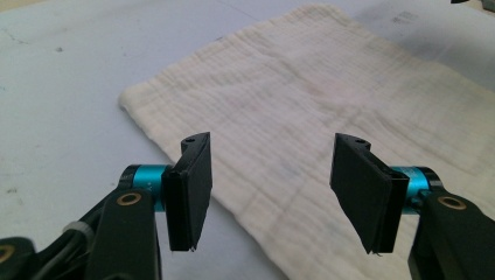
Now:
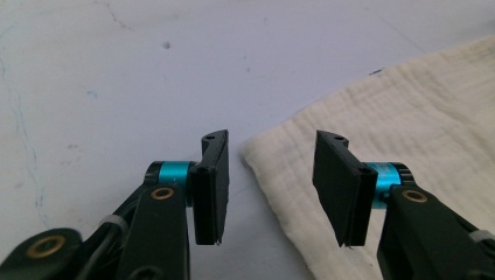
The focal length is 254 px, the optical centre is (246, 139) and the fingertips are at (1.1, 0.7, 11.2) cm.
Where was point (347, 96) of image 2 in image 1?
[196, 56]
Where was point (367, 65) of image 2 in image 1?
[212, 35]
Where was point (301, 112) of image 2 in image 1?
[162, 72]
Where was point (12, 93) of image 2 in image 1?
out of view
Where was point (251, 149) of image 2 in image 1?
[123, 97]
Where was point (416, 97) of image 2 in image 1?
[248, 48]
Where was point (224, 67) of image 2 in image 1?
[106, 56]
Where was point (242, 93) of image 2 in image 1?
[119, 69]
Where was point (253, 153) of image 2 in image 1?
[125, 99]
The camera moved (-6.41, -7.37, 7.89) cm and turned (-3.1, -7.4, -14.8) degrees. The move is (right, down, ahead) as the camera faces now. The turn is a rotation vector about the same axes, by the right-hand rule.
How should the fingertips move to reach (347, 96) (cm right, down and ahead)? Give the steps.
In image 1: (196, 56)
Lens distortion: small
Without the rotation = (196, 56) rotated by (3.1, 7.4, 14.8) degrees = (253, 36)
Shift in x = 253 − 347 = -94 px
Pixels from centre = 253 − 246 = 7 px
Depth = (focal length × move right − pixels from centre × move ahead) ÷ shift = (254 × (-6.41) − 7 × 7.89) ÷ (-94) = (-1628.14 − 55.23) ÷ (-94) = -1683.37 ÷ (-94) = 17.9 cm
Right of the camera = (x − centre x) × depth ÷ focal length = (347 − 246) × 17.9 ÷ 254 = 7.1 cm
Down from the camera = (y − centre y) × depth ÷ focal length = (96 − 139) × 17.9 ÷ 254 = -3.0 cm
Offset = (right, down, depth) − fingertips = (7.1, -3.0, 17.9) − (1.1, 0.7, 11.2) = (6.0, -3.7, 6.7) cm
Between the fingers? no
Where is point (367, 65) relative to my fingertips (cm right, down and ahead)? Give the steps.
In image 1: (212, 35)
Lens distortion: small
Without the rotation = (212, 35) rotated by (3.1, 7.4, 14.8) degrees = (274, 18)
Shift in x = 274 − 367 = -93 px
Pixels from centre = 274 − 246 = 28 px
Depth = (focal length × move right − pixels from centre × move ahead) ÷ shift = (254 × (-6.41) − 28 × 7.89) ÷ (-93) = (-1628.14 − 220.92) ÷ (-93) = -1849.06 ÷ (-93) = 19.9 cm
Right of the camera = (x − centre x) × depth ÷ focal length = (367 − 246) × 19.9 ÷ 254 = 9.5 cm
Down from the camera = (y − centre y) × depth ÷ focal length = (65 − 139) × 19.9 ÷ 254 = -5.8 cm
Offset = (right, down, depth) − fingertips = (9.5, -5.8, 19.9) − (1.1, 0.7, 11.2) = (8.4, -6.5, 8.7) cm
Between the fingers? no
